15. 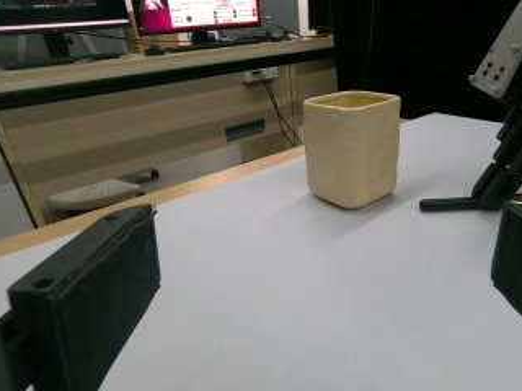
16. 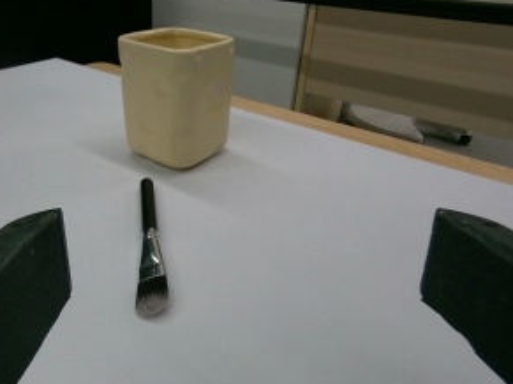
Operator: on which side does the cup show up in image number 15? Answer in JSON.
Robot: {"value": "right"}
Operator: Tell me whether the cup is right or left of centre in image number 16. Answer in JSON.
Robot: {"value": "left"}
